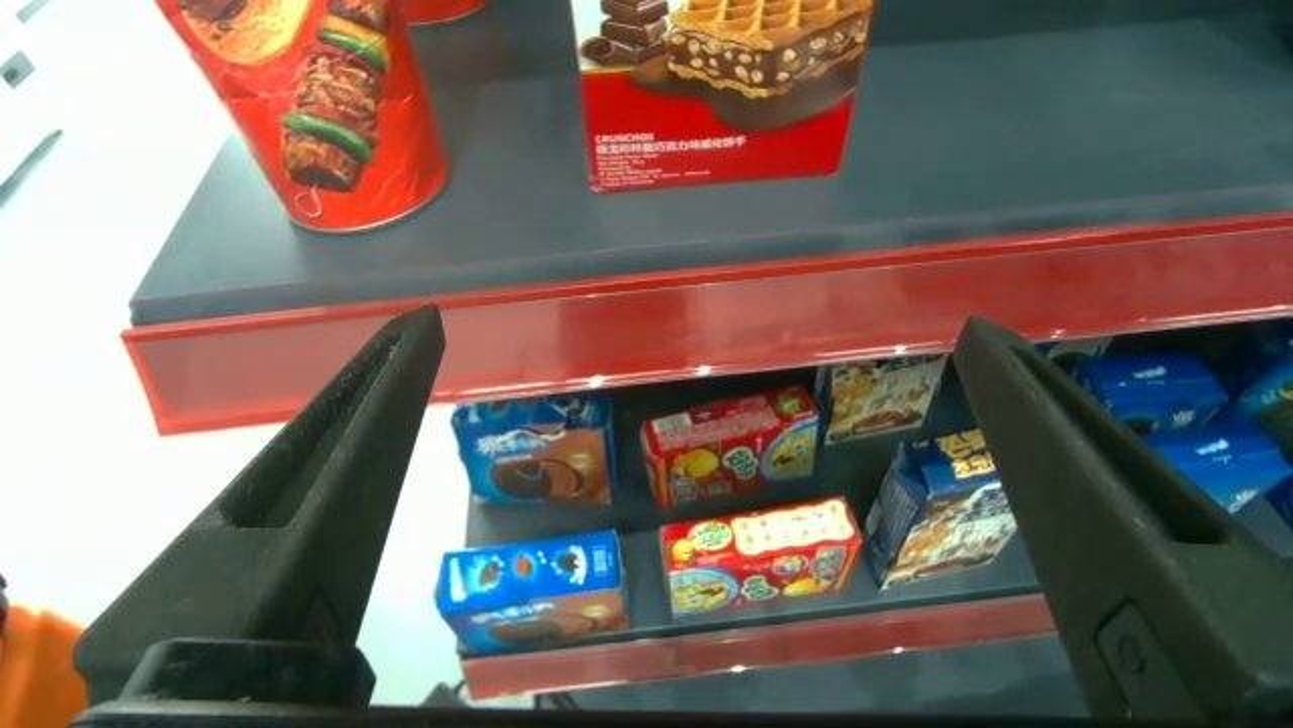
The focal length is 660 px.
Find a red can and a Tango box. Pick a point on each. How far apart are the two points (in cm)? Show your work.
Red can: at (308, 61), depth ≈ 20.8 cm
Tango box: at (716, 77), depth ≈ 22.4 cm
Difference in the image plane ≈ 13.2 cm
Depth difference = 22.4 − 20.8 = 1.6 cm
Distance = √(difference in the image plane² + depth difference²) = √(13.2² + 1.6²) = 13.3 cm
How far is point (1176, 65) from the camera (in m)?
0.302
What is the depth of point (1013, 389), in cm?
10.5
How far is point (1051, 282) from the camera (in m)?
0.236
